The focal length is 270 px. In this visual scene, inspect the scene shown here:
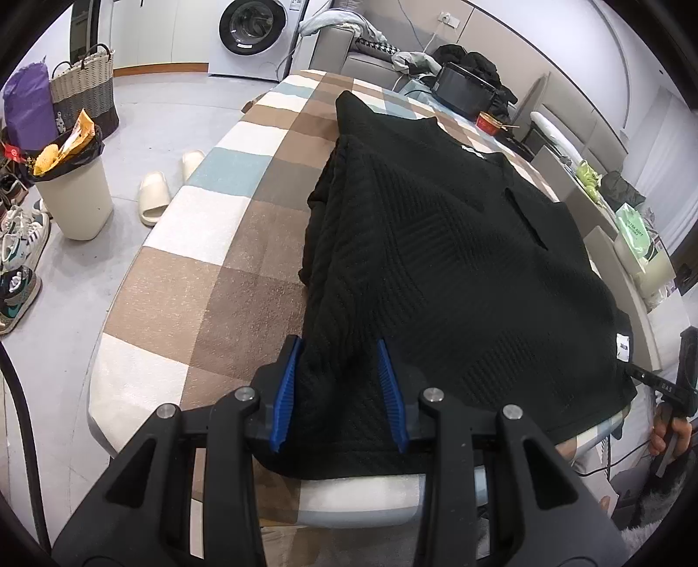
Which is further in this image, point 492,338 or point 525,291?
point 525,291

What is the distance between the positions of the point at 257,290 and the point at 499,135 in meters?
1.424

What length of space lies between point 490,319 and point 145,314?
0.246 metres

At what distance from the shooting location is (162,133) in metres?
1.023

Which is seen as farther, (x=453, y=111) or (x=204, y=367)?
(x=453, y=111)

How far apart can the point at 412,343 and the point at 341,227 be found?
0.082 meters

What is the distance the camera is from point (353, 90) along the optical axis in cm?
47.5

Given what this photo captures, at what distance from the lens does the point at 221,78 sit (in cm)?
155.8

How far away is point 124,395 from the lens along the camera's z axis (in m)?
0.106

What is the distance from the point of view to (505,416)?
0.060m

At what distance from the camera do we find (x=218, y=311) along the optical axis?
15.6cm

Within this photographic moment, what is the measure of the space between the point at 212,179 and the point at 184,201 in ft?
0.120

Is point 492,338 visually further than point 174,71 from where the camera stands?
No

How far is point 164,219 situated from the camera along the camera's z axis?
17.9 cm

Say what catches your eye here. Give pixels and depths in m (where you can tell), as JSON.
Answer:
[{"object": "washing machine", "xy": [251, 32]}, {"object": "woven basket", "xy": [85, 85]}, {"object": "black garment", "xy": [436, 244], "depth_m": 0.189}, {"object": "lined bin", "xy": [76, 192]}, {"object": "small white label", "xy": [623, 347]}, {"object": "checked cloth", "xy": [209, 271], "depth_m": 0.168}]

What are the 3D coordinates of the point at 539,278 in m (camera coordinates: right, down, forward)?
(0.217, 0.004, 0.235)

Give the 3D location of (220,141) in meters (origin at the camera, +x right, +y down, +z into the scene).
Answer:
(-0.133, -0.149, 0.253)

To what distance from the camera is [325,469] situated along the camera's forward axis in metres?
0.110
